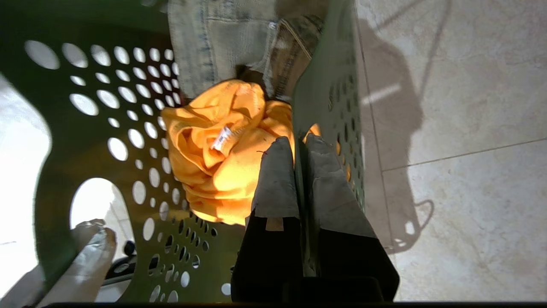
### At what distance from the camera does the spot at <480, 28> appear?
0.536 m

### What distance is the spot at <465, 132> from the camera at?
0.593 m

### Estimate the distance from the camera to the spot at <460, 138>.
0.598 m

### Estimate the distance from the camera to the spot at <398, 84>.
0.585 m

### Could you work out the distance between the spot at <375, 185> and the spot at <460, 138>?
0.207 m

### Find the distance between the spot at <398, 84> and the spot at <470, 96>.
0.150 m

